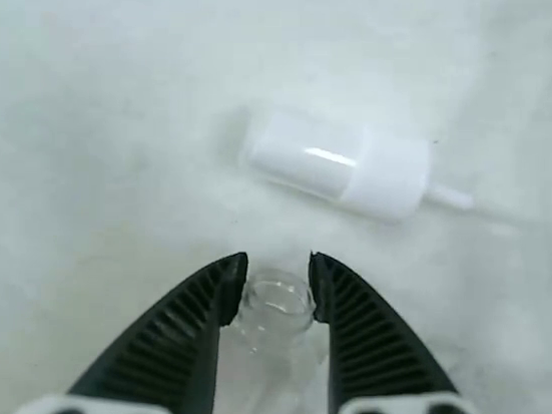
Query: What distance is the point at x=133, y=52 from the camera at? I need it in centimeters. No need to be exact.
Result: 12cm
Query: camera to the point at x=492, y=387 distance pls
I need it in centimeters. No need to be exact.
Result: 14cm
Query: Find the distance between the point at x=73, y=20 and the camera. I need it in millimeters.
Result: 122mm
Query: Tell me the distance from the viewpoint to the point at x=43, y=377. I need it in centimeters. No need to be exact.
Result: 16cm
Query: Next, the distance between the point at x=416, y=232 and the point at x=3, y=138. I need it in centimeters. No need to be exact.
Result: 12cm
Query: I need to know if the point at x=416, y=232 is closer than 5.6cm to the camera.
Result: nope
